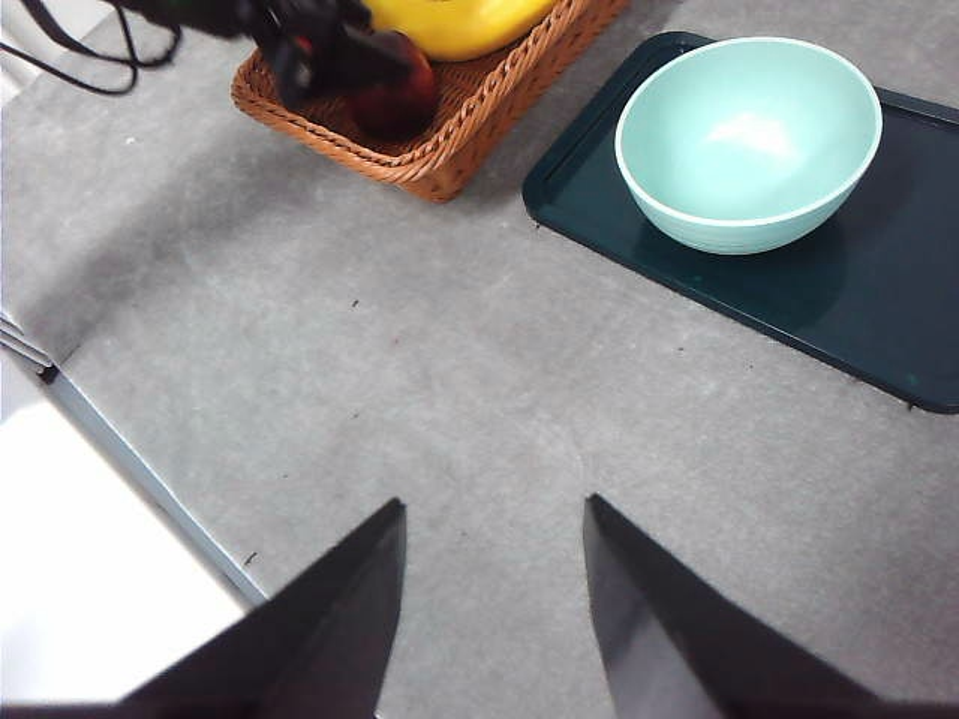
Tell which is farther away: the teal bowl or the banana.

The banana

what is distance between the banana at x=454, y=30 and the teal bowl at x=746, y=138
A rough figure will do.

20 centimeters

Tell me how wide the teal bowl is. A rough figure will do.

12 centimeters

